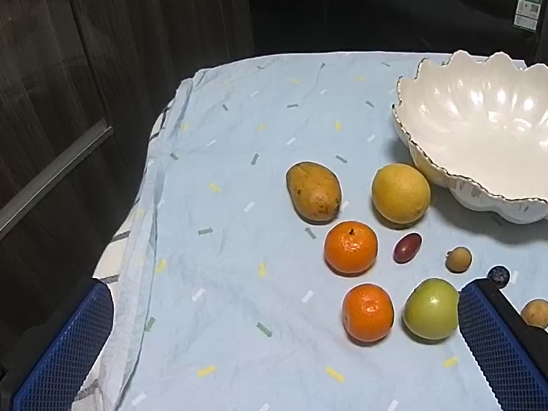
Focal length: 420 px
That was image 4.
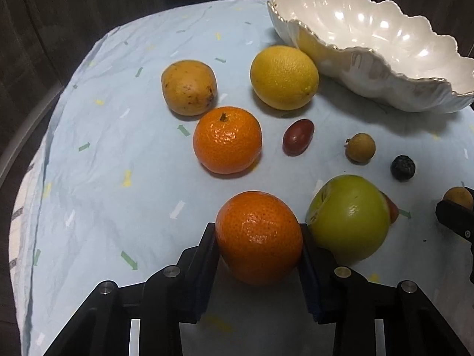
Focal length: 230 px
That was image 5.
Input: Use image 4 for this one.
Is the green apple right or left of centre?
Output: right
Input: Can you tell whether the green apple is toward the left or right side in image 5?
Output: right
